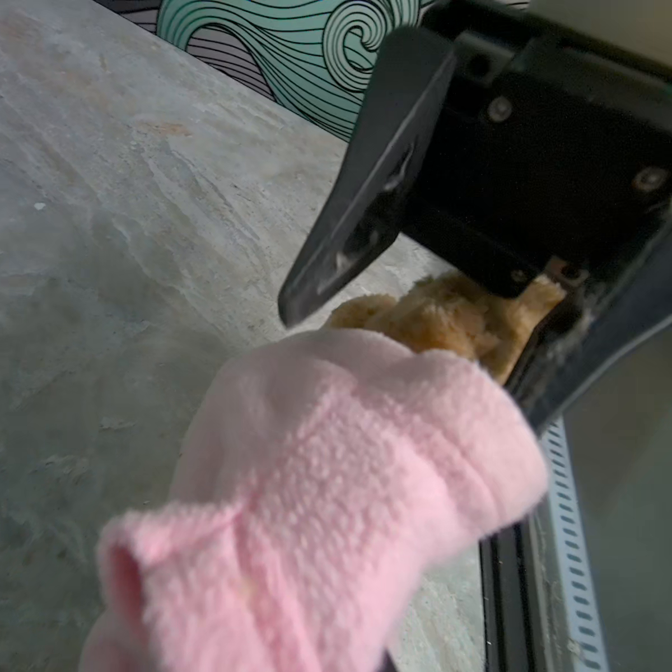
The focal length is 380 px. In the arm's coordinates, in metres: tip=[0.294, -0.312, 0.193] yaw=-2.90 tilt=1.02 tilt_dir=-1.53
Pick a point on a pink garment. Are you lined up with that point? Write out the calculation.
Pink garment: pixel (311, 465)
Spot straight below the gripper: (284, 564)
Gap right in the picture ≈ -0.009 m (as if seen from straight overhead; perspective puts the point's pixel right of the landing spot)
Gap up in the picture ≈ 0.013 m
Picture right, in the arm's axes = (cos(yaw), sin(yaw)) = (cos(-2.90), sin(-2.90)) = (-0.971, -0.239)
Picture up, in the arm's axes = (-sin(yaw), cos(yaw)) = (0.239, -0.971)
Move = gap right * picture right + gap up * picture up = -0.009 * (-0.971, -0.239) + 0.013 * (0.239, -0.971) = (0.012, -0.010) m
Target = tip + move = (0.294, -0.312) + (0.012, -0.010) = (0.306, -0.322) m
Length of the move = sqrt(0.012^2 + (-0.010)^2) = 0.016 m
Lined up (within 0.02 m)? 0.016 < 0.02, so yes
